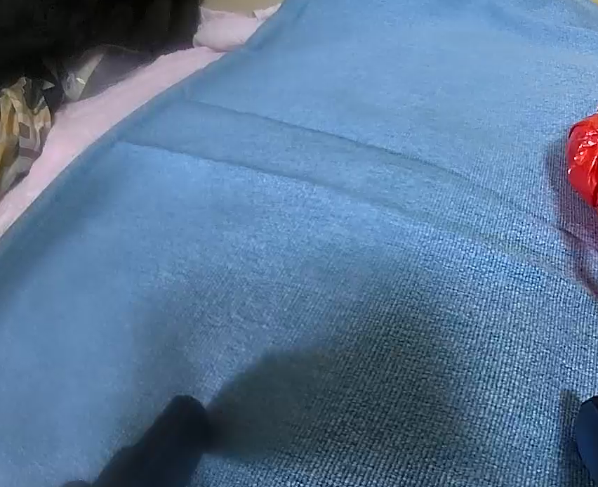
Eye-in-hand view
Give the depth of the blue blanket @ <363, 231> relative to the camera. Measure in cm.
approx. 15.3 cm
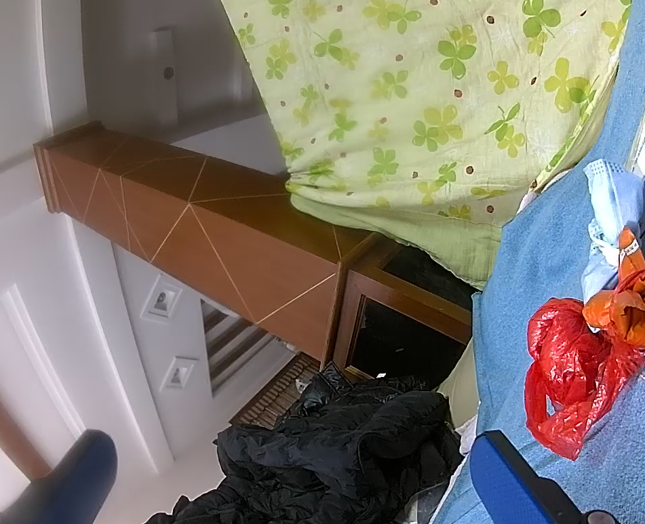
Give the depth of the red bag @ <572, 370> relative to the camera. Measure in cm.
approx. 18.5 cm
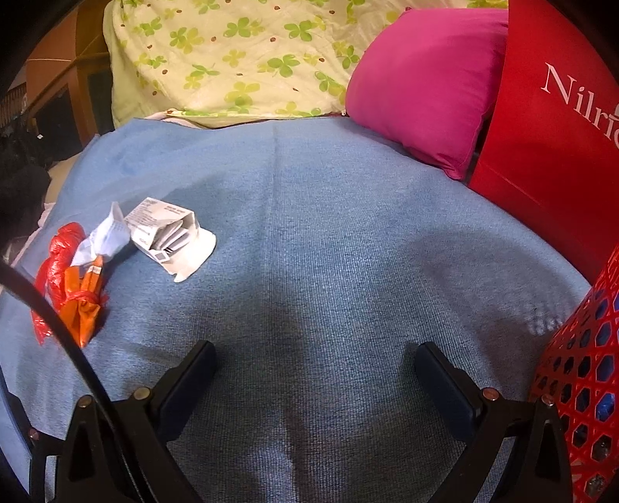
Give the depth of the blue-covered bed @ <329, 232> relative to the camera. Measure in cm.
approx. 16.6 cm
